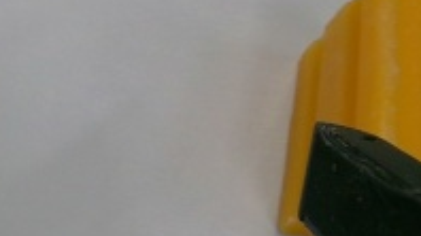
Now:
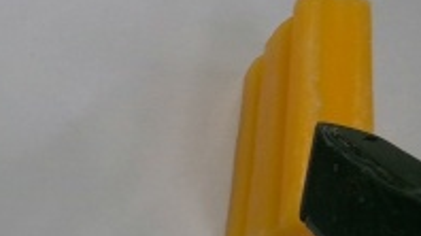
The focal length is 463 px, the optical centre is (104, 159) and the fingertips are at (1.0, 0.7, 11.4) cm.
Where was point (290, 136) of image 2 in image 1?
[362, 103]
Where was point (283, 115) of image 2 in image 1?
[353, 87]
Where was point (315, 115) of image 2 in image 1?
[393, 81]
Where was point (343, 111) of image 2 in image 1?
[419, 81]
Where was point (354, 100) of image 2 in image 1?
out of view
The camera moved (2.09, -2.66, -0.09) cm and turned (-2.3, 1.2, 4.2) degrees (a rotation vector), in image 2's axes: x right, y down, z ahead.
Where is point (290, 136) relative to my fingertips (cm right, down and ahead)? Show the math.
In image 1: (362, 103)
Lens distortion: small
Without the rotation = (362, 103) rotated by (2.3, -1.2, -4.2) degrees = (346, 66)
Disparity in y = 66 - 136 = -70 px
Pixels from centre = 66 - 159 = -93 px
Depth = (focal length * move down - pixels from centre * move ahead) / disparity = (463 * (-2.66) - (-93) * (-0.09)) / (-70) = (-1231.58 - 8.37) / (-70) = -1239.95 / (-70) = 17.7 cm
Right of the camera = (x - centre x) * depth / focal length = (290 - 104) * 17.7 / 463 = 7.1 cm
Down from the camera = (y - centre y) * depth / focal length = (136 - 159) * 17.7 / 463 = -0.9 cm
From the fingertips = (right, down, depth) - fingertips = (7.1, -0.9, 17.7) - (1.0, 0.7, 11.4) = (6.1, -1.6, 6.3) cm
Between the fingers? no
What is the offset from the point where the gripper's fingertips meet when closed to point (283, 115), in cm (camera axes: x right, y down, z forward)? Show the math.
In image 1: (353, 87)
Lens distortion: small
Without the rotation = (353, 87) rotated by (2.3, -1.2, -4.2) degrees = (336, 51)
Disparity in y = 51 - 115 = -64 px
Pixels from centre = 51 - 159 = -108 px
Depth = (focal length * move down - pixels from centre * move ahead) / disparity = (463 * (-2.66) - (-108) * (-0.09)) / (-64) = (-1231.58 - 9.72) / (-64) = -1241.3 / (-64) = 19.4 cm
Right of the camera = (x - centre x) * depth / focal length = (283 - 104) * 19.4 / 463 = 7.5 cm
Down from the camera = (y - centre y) * depth / focal length = (115 - 159) * 19.4 / 463 = -1.8 cm
From the fingertips = (right, down, depth) - fingertips = (7.5, -1.8, 19.4) - (1.0, 0.7, 11.4) = (6.5, -2.5, 8.0) cm
Between the fingers? no
